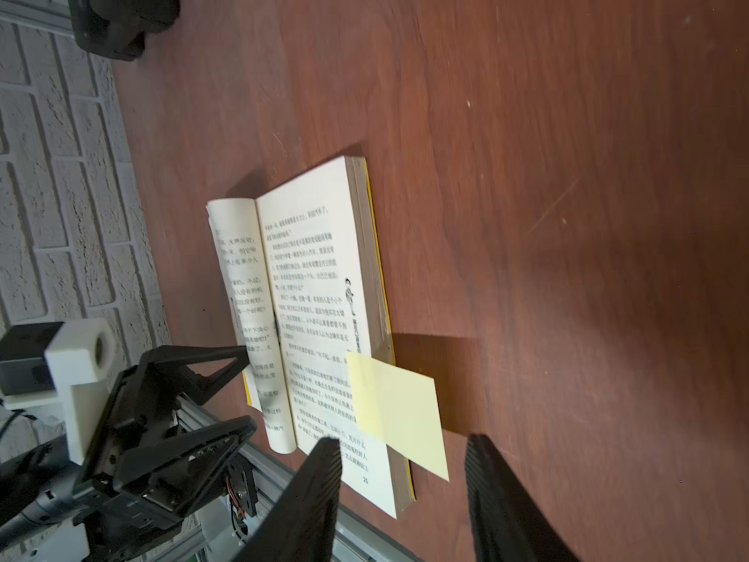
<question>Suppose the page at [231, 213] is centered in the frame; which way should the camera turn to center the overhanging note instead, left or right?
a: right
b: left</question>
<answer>a</answer>
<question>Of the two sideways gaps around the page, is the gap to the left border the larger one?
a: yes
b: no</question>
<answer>b</answer>
